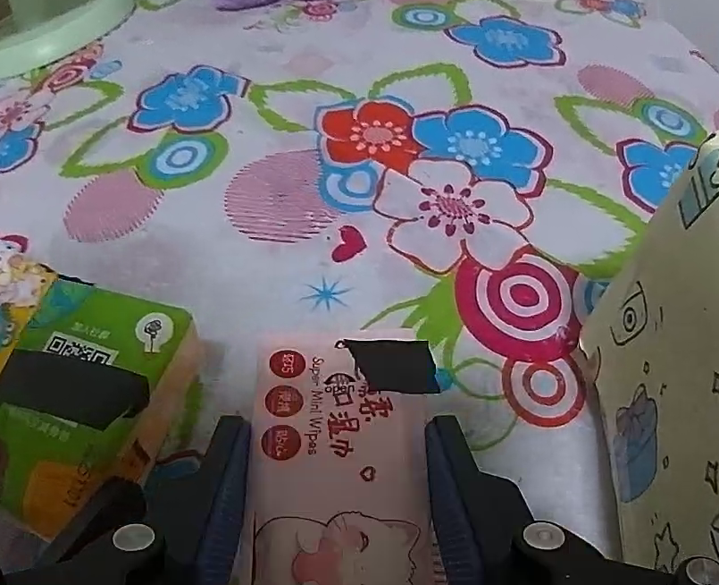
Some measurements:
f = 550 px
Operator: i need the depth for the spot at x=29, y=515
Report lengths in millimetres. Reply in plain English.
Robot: In this image, the depth of the spot at x=29, y=515 is roughly 109 millimetres.
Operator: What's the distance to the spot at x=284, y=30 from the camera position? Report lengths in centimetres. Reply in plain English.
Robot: From where the picture was taken, the spot at x=284, y=30 is about 36.9 centimetres away.
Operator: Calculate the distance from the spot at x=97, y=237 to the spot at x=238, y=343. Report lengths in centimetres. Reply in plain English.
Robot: The real-world distance between the spot at x=97, y=237 and the spot at x=238, y=343 is approximately 9.7 centimetres.
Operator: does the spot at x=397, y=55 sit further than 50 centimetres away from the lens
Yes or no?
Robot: no
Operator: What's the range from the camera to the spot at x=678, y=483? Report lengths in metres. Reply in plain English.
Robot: From the viewpoint of this photo, the spot at x=678, y=483 is 0.106 metres away.
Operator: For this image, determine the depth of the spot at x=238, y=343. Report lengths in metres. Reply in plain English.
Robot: From the lens, the spot at x=238, y=343 is about 0.195 metres away.
